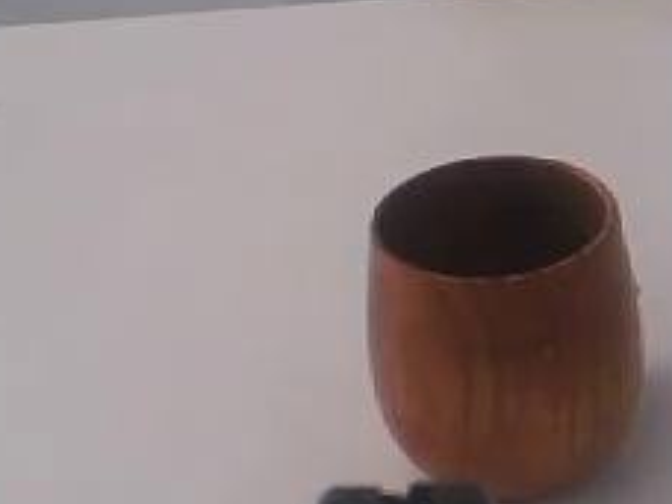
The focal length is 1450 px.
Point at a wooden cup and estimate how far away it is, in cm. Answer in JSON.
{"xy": [505, 316], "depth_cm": 36.0}
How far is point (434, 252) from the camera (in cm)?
41.4
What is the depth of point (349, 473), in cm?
42.6
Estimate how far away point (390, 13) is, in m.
0.76
